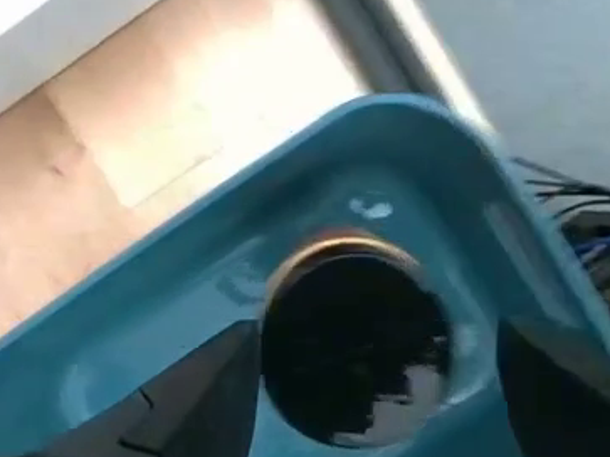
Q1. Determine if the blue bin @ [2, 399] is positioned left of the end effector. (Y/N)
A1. Y

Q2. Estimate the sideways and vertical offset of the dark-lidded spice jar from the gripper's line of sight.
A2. 3 millimetres to the left, 11 millimetres down

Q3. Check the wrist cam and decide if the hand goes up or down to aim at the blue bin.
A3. down

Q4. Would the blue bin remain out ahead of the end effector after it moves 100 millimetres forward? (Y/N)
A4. N

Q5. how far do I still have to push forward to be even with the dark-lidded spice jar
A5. 17 millimetres

